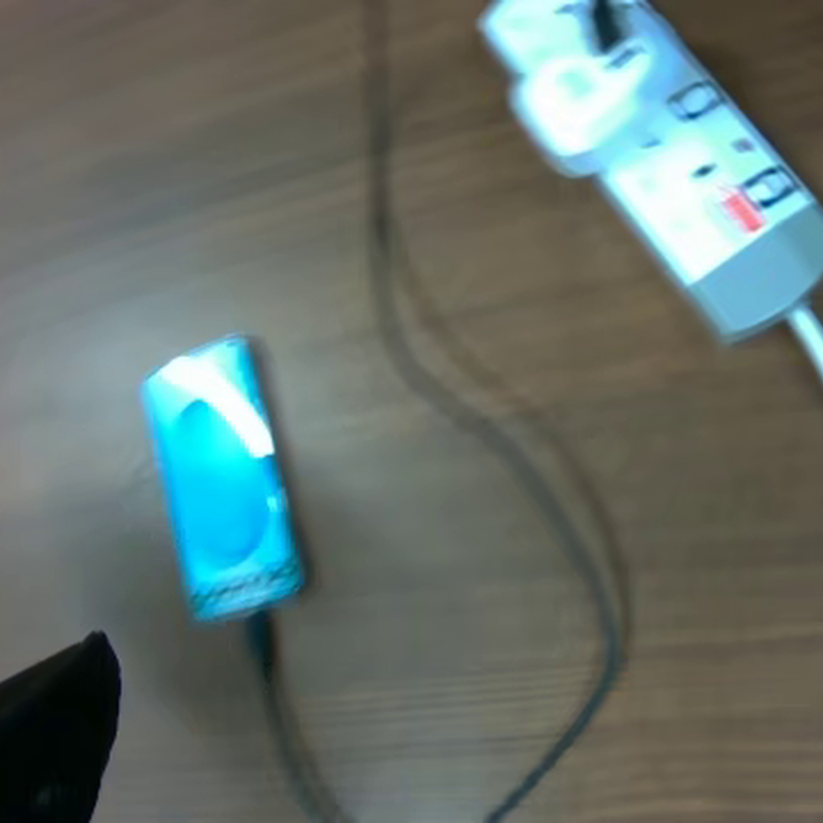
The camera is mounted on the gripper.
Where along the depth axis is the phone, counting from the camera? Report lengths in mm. 416
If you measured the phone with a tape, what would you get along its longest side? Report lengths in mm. 149
